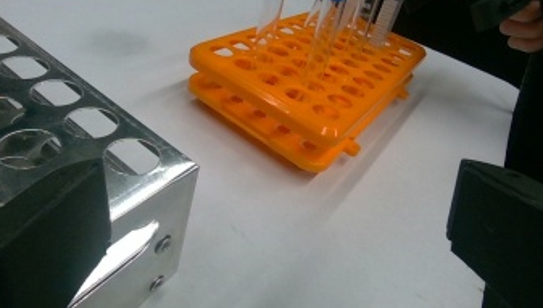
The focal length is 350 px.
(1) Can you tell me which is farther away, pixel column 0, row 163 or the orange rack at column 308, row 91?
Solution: orange rack at column 308, row 91
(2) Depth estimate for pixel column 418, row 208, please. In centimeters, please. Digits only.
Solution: 25.9
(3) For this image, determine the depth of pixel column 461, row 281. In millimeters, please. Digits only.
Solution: 219
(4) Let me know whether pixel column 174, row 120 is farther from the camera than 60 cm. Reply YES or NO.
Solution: NO.
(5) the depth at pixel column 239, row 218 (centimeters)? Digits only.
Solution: 20.6
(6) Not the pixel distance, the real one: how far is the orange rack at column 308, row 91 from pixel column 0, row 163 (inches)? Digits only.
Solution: 7.2
